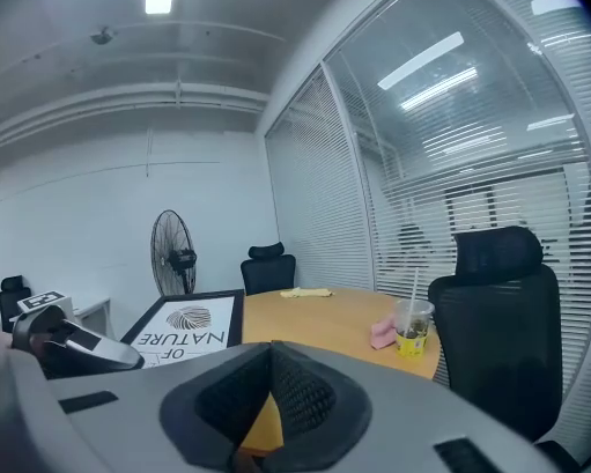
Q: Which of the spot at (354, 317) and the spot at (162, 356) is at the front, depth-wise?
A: the spot at (162, 356)
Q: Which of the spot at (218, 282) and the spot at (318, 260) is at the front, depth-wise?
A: the spot at (318, 260)
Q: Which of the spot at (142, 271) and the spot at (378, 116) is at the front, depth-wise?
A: the spot at (378, 116)
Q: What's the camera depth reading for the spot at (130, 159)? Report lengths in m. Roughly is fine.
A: about 1.4m
